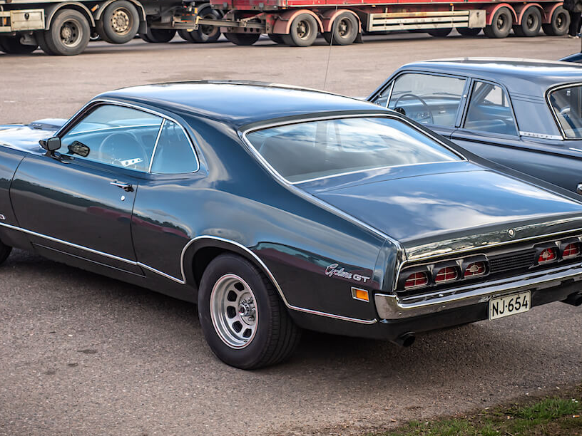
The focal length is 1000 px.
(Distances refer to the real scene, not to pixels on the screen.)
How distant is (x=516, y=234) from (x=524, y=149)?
240cm

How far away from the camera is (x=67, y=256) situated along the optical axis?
19.7 ft

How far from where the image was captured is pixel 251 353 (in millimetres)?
4902

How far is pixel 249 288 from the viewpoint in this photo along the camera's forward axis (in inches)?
191

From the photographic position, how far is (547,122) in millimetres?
6998

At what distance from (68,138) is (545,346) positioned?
3088mm

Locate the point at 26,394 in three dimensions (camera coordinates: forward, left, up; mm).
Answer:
(4667, 1235, -826)

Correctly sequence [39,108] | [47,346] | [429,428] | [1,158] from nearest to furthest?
[429,428]
[47,346]
[1,158]
[39,108]

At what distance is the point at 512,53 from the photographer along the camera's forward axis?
25643mm

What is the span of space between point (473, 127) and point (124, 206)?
308 cm

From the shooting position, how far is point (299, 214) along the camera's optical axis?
15.5 ft

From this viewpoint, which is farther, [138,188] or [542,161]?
[542,161]

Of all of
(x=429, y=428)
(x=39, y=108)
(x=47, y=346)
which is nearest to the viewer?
(x=429, y=428)

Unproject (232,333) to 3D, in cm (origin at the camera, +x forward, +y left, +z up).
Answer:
(506, 29, -58)

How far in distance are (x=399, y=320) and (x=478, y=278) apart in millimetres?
463

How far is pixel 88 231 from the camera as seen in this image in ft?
18.8

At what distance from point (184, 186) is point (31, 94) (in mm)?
12387

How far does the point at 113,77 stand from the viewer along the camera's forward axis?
19.7 meters

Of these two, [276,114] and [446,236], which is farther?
[276,114]

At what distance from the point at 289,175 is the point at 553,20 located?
2995 centimetres

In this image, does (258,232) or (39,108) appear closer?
(258,232)

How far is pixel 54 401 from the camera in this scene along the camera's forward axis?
459 cm

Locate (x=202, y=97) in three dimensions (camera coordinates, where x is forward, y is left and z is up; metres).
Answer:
(5.75, 0.51, 0.69)
